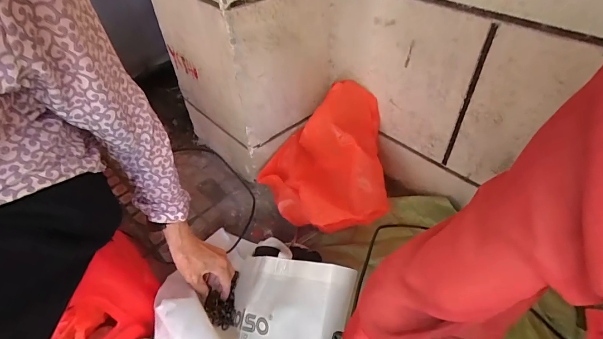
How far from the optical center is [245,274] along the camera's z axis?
634mm

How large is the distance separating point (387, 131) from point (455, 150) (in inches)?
6.04

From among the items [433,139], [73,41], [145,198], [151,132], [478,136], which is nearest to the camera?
[73,41]

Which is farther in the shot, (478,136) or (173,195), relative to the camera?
(478,136)

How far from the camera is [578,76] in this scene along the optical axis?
0.438m

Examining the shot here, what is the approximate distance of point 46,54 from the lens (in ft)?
1.032

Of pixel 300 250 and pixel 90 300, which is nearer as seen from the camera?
pixel 90 300

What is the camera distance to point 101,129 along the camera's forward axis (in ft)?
1.312

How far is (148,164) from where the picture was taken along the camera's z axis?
1.589 feet

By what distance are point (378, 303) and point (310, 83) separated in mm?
523

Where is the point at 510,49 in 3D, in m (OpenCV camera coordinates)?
(0.293, -0.168, 0.472)

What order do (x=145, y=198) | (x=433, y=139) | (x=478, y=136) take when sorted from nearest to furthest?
(x=145, y=198) < (x=478, y=136) < (x=433, y=139)

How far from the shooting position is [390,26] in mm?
589

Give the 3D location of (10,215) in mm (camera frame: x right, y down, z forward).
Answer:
(-266, 42, 308)

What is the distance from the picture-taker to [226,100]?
68.1 centimetres

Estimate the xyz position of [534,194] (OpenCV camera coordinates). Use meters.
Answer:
(0.131, 0.014, 0.189)

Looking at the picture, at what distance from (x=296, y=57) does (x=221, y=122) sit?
0.228m

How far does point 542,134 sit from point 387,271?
18.2 centimetres

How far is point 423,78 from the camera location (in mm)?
602

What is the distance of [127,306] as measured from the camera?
0.561 meters

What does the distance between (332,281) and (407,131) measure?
0.360 meters

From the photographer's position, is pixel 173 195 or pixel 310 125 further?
pixel 310 125

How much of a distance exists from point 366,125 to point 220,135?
13.55 inches
